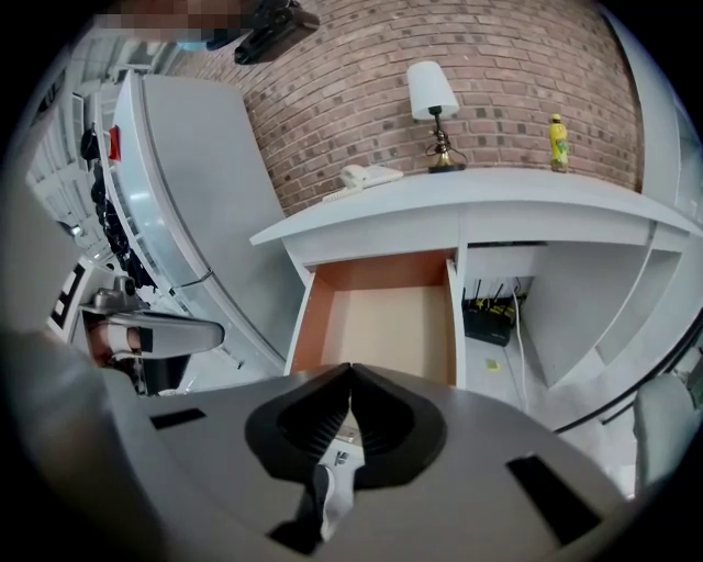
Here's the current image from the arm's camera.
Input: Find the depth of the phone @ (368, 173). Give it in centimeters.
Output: 45.8 centimeters
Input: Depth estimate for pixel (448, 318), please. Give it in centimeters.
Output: 27.8 centimeters
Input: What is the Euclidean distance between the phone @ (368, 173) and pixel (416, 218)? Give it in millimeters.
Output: 349 millimeters
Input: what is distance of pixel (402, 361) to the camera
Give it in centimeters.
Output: 31.3 centimeters
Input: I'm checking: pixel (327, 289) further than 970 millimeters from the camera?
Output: no
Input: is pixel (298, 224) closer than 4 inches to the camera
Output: no
